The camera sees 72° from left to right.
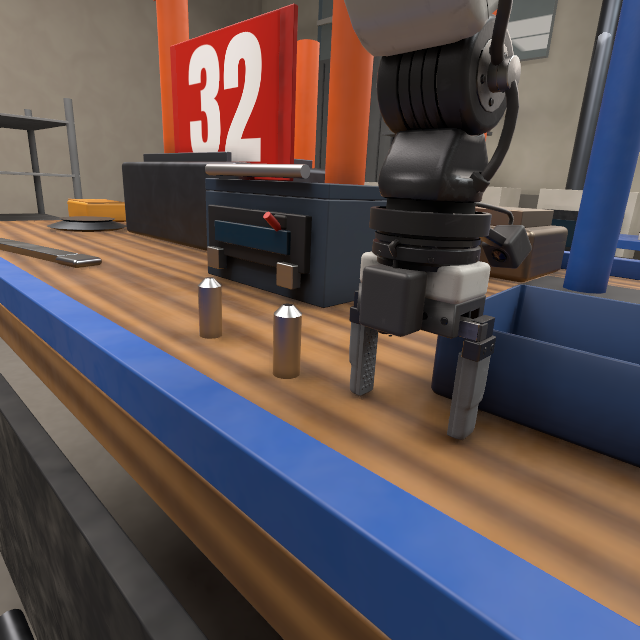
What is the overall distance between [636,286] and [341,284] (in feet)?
1.89

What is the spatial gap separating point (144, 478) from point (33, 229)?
1.14 m

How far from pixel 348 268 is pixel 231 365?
248 millimetres

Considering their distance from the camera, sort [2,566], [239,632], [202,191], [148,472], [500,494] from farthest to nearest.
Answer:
[2,566], [239,632], [202,191], [148,472], [500,494]

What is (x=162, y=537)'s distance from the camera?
128.2 centimetres

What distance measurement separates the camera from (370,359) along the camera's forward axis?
0.32m

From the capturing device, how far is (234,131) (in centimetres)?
85.9

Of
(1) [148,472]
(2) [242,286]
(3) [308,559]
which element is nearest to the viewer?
(3) [308,559]

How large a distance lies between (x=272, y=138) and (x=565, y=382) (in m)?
0.68

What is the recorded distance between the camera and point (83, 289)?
1.913ft

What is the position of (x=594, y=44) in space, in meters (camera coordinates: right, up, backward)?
(2.304, 2.313, -3.717)

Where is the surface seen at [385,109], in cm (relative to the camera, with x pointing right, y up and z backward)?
(3.6, 11.7, -24.7)

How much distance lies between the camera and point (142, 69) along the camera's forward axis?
18.620 feet

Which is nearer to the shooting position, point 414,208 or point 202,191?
point 414,208

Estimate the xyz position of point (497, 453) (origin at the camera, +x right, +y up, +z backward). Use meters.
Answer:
(0.104, -0.078, -0.260)

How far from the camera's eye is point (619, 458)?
0.26 m

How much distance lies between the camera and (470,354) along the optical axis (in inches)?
9.78

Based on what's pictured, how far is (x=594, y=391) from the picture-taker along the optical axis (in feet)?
0.84

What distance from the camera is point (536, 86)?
4314 millimetres

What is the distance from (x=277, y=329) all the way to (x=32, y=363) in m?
0.28

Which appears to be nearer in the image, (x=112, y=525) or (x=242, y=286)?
(x=112, y=525)

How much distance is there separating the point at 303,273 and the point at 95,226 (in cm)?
86.6
